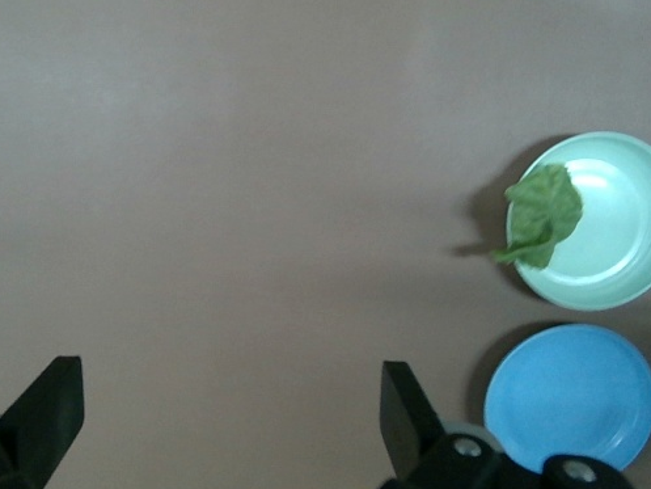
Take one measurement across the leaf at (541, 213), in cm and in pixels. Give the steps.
True size ≈ 11.5 cm
Edges: (530, 266), (552, 164)
Size in the image = √((552 − 530)² + (266 − 164)²) = 104 px
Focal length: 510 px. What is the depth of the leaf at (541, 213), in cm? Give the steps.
Distance = focal length × true size / size in the image = 510 × 11.5 / 104 = 56.4 cm
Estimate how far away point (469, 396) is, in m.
0.600
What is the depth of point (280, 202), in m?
0.574
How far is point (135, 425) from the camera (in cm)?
60.0
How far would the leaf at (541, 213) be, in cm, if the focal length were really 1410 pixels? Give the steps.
Distance = focal length × true size / size in the image = 1410 × 11.5 / 104 = 155.9 cm
